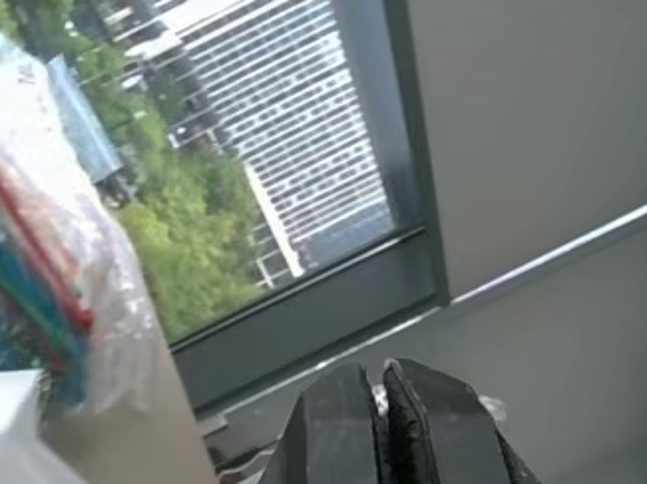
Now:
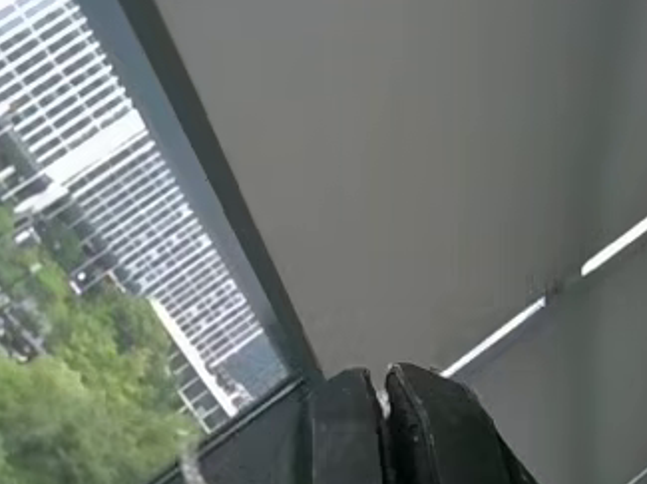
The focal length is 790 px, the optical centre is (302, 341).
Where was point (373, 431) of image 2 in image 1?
on the gripper
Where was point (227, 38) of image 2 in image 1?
out of view
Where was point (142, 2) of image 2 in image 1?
out of view
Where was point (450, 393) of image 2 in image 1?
on the gripper
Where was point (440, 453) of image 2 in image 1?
on the gripper
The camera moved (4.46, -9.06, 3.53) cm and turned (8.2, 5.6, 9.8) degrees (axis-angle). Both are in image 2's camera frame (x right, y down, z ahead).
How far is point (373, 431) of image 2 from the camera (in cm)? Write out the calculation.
Match in image 1: it moves with the camera, so can't triangulate
Depth by eye ≈ 8.2 cm
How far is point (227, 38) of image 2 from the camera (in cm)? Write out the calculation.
Match in image 1: out of view, so can't triangulate
Depth by eye ≈ 83.6 cm
